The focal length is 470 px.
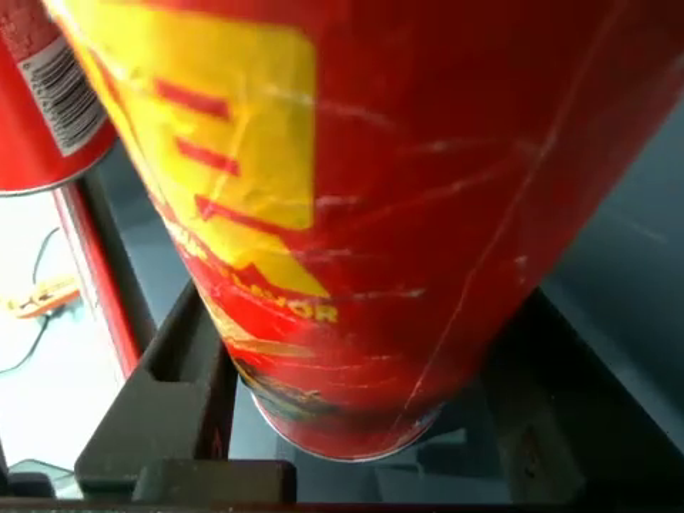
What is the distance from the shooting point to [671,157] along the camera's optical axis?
0.710 ft

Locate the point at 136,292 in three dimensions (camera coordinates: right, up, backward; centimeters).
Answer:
(-8.1, -1.4, -18.0)

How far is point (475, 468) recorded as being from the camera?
14.6 cm

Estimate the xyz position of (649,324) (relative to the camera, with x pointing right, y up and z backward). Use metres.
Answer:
(0.113, -0.025, -0.176)

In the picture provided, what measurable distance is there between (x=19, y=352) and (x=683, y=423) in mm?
1369

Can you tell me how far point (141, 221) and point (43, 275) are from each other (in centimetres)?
123.4

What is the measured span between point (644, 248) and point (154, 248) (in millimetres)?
199

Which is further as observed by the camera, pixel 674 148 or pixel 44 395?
pixel 44 395

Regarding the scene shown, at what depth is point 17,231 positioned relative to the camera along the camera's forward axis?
1270mm

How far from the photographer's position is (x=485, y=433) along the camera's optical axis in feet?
0.499

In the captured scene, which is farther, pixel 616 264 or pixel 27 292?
pixel 27 292

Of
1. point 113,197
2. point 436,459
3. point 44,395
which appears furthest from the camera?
point 44,395

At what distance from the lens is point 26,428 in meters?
1.062

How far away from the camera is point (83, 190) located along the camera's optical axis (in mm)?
197

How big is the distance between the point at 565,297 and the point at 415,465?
88 mm

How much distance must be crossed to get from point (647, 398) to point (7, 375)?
1369 mm

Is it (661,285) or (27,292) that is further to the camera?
(27,292)

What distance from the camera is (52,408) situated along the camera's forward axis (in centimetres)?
108.1

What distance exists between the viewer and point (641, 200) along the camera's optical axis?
0.669 ft

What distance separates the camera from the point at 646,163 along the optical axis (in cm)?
21.5

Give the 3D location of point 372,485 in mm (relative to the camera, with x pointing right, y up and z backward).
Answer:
(9, -71, -145)

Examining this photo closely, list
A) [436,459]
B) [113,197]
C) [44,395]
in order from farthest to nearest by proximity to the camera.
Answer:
[44,395], [113,197], [436,459]

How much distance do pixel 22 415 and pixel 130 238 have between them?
3.875 ft
